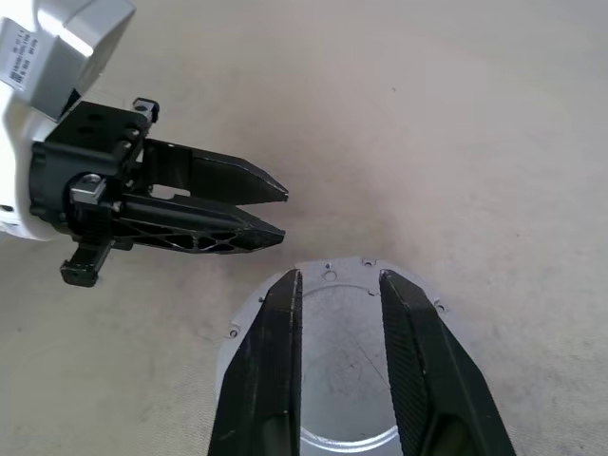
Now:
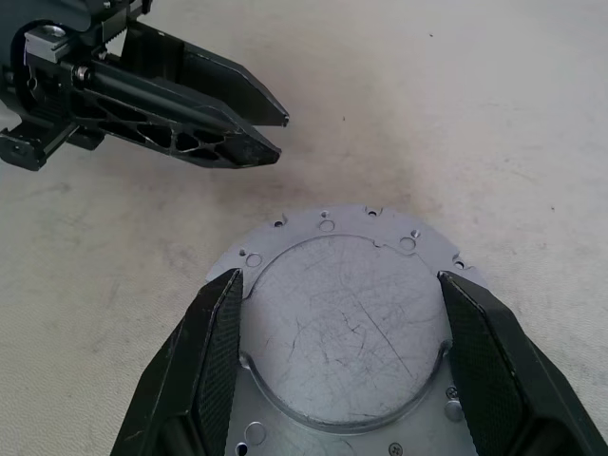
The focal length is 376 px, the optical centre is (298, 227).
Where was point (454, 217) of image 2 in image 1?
[432, 256]
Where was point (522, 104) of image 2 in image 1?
[481, 142]
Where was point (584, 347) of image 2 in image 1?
[556, 358]
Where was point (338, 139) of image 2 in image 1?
[324, 200]
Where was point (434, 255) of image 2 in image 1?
hidden
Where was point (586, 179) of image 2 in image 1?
[544, 203]
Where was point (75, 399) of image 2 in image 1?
out of view
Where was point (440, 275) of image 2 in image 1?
on the gripper
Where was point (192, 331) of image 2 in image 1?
on the gripper
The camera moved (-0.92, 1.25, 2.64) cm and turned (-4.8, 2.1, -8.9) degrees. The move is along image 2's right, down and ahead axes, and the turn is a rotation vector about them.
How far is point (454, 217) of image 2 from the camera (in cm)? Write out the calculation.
In image 1: (432, 256)
Lens distortion: small
Corrected for the turn = (432, 256) rotated by (4.8, -2.1, 8.9) degrees = (413, 243)
Shift in x = 413 − 454 = -41 px
Pixels from centre = 413 − 298 = 115 px
Depth = (focal length × move right − pixels from centre × move ahead) / shift = (376 × (-0.92) − 115 × 2.64) / (-41) = (-345.92 − 303.6) / (-41) = -649.52 / (-41) = 15.8 cm
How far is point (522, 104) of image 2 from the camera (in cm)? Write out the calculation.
In image 1: (481, 142)
Lens distortion: small
Corrected for the turn = (481, 142) rotated by (4.8, -2.1, 8.9) degrees = (481, 139)
Shift in x = 481 − 522 = -41 px
Pixels from centre = 481 − 298 = 183 px
Depth = (focal length × move right − pixels from centre × move ahead) / shift = (376 × (-0.92) − 183 × 2.64) / (-41) = (-345.92 − 483.12) / (-41) = -829.04 / (-41) = 20.2 cm
